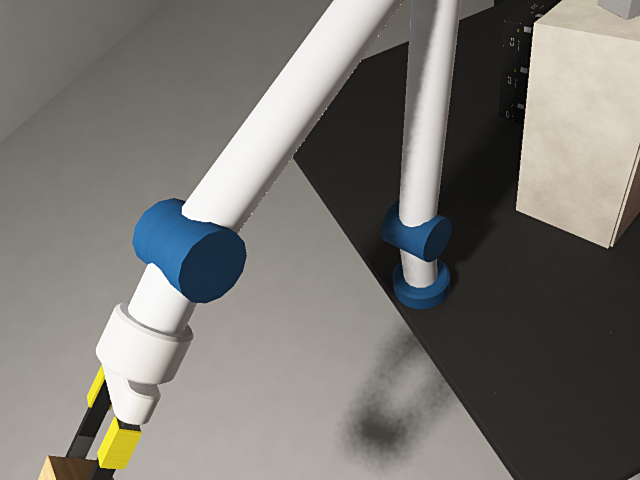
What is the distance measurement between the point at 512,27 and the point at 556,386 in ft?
2.148

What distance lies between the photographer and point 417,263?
760 mm

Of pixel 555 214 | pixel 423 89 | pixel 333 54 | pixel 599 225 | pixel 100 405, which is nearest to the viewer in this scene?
pixel 333 54

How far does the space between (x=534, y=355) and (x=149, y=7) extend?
3939 millimetres

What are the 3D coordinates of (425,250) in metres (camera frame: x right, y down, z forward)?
(0.147, 0.015, 0.708)

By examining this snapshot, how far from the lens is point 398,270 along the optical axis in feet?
2.736

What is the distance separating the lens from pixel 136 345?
42.4 centimetres

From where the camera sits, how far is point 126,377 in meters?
0.427

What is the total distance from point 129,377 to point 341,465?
988 millimetres

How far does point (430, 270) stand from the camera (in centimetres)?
77.7

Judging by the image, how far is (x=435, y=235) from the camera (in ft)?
2.335

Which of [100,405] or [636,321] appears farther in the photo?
[636,321]

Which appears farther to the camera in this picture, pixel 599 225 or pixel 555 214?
pixel 555 214

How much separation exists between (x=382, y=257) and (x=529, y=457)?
39.2 cm

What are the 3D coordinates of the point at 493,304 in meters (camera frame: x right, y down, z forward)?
(0.271, 0.101, 0.794)

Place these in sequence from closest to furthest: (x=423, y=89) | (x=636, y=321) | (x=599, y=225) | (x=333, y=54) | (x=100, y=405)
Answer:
(x=333, y=54) < (x=100, y=405) < (x=423, y=89) < (x=636, y=321) < (x=599, y=225)

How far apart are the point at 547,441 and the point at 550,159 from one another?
1.360 ft

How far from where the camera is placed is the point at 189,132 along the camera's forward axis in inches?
99.52

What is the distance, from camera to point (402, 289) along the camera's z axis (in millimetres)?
806

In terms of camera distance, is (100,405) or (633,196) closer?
(100,405)

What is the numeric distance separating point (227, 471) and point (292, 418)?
0.697ft

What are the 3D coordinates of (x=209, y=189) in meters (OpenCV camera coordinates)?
(-0.095, -0.043, 0.438)

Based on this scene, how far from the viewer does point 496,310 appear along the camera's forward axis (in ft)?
2.579
